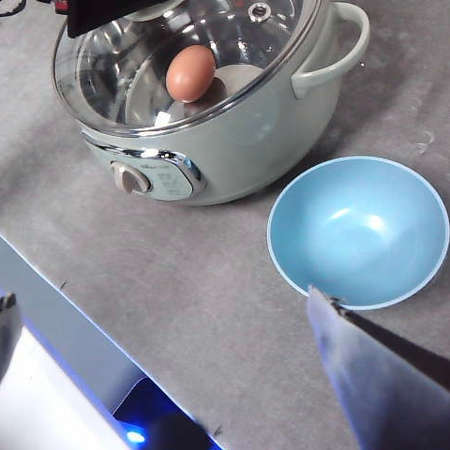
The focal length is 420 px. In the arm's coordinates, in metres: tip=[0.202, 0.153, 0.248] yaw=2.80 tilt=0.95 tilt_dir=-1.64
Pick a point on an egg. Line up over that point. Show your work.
Egg: at (190, 73)
Spot straight below the gripper: (274, 405)
Gap right in the picture ~ -0.031 m
Gap up in the picture ~ 0.275 m
Picture right, in the arm's axes = (cos(yaw), sin(yaw)) = (cos(2.80), sin(2.80)) = (-0.942, 0.335)
Picture up, in the arm's axes = (-sin(yaw), cos(yaw)) = (-0.335, -0.942)
Move = gap right * picture right + gap up * picture up = -0.031 * (-0.942, 0.335) + 0.275 * (-0.335, -0.942) = (-0.063, -0.269) m
New position = tip + move = (0.202, 0.153) + (-0.063, -0.269) = (0.139, -0.116) m
Distance to move = sqrt((-0.063)**2 + (-0.269)**2) = 0.276 m
Lined up already (within 0.02 m)? 0.276 >= 0.02, so no
